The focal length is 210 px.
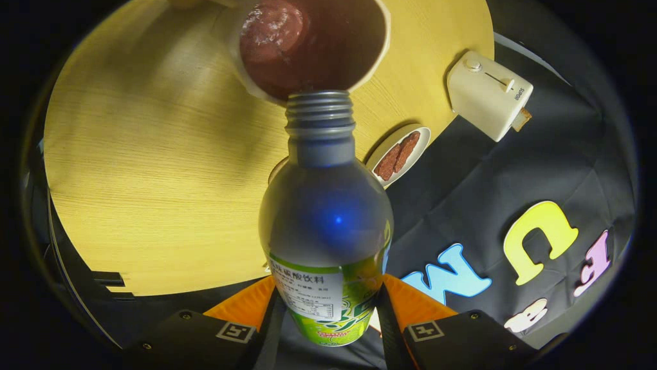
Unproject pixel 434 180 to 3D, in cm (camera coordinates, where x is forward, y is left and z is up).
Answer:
(64.0, -35.0, 2.1)

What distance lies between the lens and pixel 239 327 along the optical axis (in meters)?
0.067

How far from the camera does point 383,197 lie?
0.089m

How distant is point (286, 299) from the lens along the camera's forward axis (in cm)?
10.2

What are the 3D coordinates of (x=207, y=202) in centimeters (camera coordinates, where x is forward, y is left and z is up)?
(27.9, 18.2, -2.8)

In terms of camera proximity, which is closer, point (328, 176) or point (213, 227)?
point (328, 176)

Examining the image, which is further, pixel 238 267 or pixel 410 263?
pixel 410 263

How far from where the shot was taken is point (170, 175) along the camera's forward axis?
21.3cm

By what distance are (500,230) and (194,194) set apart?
31.98 inches

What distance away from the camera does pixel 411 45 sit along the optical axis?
24.0 cm

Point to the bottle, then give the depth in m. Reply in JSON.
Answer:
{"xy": [338, 220], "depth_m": 0.075}

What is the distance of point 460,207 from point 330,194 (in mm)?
676

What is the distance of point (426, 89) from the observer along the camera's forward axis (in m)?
0.344

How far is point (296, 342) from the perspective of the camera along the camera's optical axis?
67.0cm

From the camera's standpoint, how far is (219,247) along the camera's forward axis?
0.377 m

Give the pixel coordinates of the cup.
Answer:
[314,35]

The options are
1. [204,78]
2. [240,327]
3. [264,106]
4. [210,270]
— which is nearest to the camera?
[240,327]

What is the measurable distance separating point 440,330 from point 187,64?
28.8 centimetres

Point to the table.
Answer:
[129, 164]

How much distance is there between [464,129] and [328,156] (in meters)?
0.704
